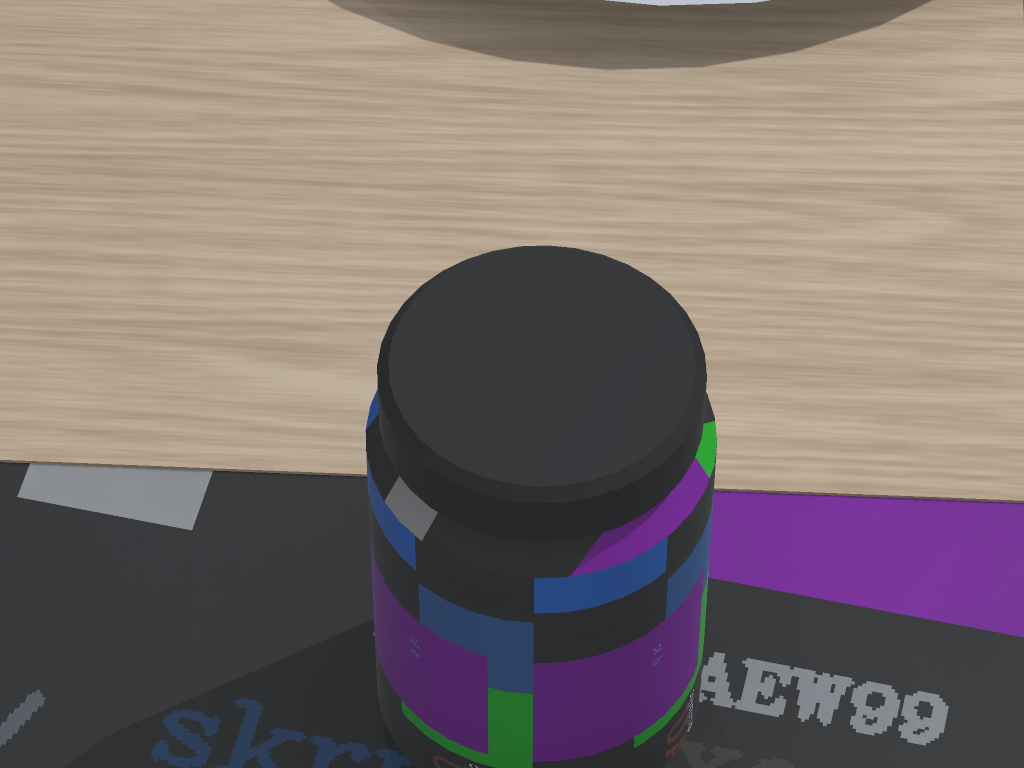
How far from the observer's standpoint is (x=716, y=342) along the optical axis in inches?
31.96

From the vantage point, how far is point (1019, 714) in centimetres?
75.6

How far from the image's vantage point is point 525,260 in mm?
694

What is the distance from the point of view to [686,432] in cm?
67.3

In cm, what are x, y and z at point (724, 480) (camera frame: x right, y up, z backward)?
(4.2, -1.9, -79.0)

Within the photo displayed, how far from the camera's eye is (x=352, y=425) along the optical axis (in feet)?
2.62

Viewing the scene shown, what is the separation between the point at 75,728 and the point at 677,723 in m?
0.12

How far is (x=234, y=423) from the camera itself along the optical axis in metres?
0.80

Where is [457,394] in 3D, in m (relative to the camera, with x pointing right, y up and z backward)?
(-0.009, -0.002, -0.676)

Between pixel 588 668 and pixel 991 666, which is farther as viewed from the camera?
pixel 991 666

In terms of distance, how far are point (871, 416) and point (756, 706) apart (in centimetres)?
7.4

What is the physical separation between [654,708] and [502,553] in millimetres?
61

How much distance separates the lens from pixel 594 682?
70.4 cm

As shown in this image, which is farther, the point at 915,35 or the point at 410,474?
the point at 915,35

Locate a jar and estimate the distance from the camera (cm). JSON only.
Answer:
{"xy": [540, 515], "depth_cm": 66.7}

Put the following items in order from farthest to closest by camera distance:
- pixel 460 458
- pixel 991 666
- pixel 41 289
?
pixel 41 289, pixel 991 666, pixel 460 458

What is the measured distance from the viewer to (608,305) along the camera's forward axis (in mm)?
688

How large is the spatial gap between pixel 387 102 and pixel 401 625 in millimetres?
177
